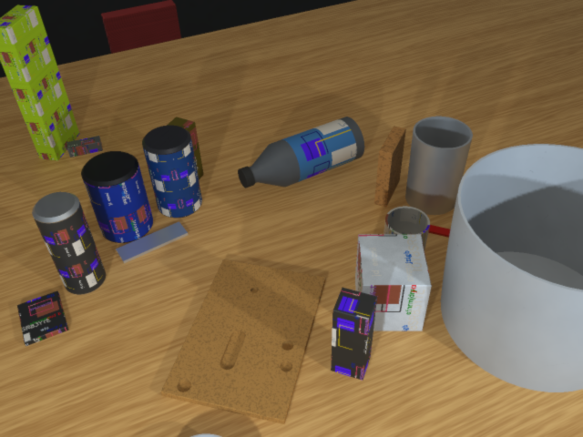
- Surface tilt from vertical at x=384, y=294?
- About 0°.
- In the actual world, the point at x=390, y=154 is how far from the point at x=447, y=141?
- About 10.3 cm.
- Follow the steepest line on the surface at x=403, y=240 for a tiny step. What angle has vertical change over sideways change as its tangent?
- About 0°.
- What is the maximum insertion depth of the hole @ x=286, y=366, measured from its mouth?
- About 0.4 cm.
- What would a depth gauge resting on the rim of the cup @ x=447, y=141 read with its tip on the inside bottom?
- About 11.1 cm.
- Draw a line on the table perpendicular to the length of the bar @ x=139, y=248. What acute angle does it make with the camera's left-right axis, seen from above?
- About 58°.
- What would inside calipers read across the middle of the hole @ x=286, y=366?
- About 1.4 cm.
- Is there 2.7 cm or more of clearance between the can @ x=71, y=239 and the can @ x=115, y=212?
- Yes.
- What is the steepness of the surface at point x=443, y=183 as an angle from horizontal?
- About 89°.
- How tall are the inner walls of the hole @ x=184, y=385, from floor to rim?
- About 0.4 cm.
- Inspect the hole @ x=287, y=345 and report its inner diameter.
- About 1.4 cm.
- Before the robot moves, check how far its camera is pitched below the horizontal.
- About 43°.
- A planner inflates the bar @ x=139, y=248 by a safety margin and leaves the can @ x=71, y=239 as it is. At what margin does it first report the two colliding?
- About 2.6 cm.
